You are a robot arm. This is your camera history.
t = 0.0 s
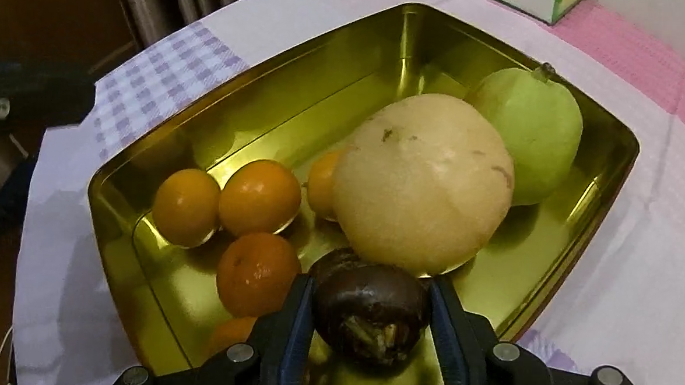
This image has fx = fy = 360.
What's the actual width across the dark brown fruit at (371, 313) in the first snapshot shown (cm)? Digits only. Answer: 3.4
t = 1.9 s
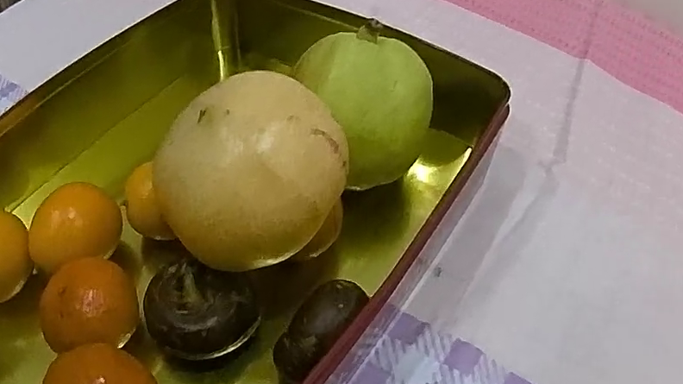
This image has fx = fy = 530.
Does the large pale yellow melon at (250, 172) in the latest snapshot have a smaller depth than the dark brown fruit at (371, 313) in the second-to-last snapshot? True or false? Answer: false
